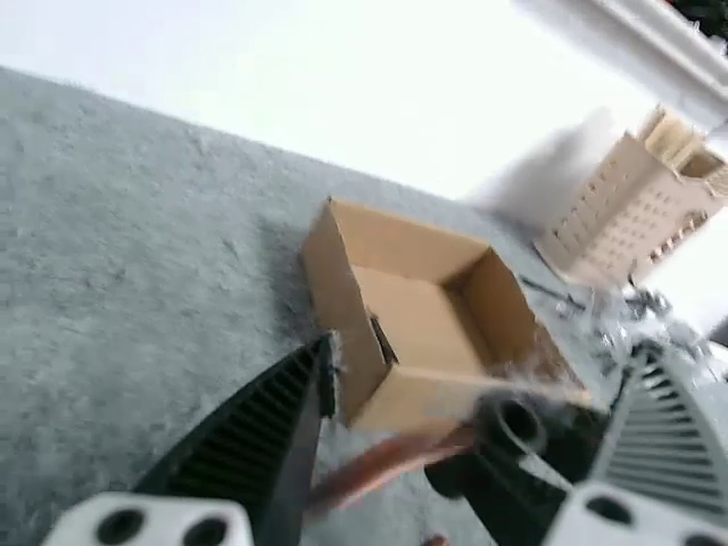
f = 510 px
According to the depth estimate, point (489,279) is 0.418 m from the camera.
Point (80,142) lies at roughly 0.349 m from the camera.
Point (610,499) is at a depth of 0.077 m.
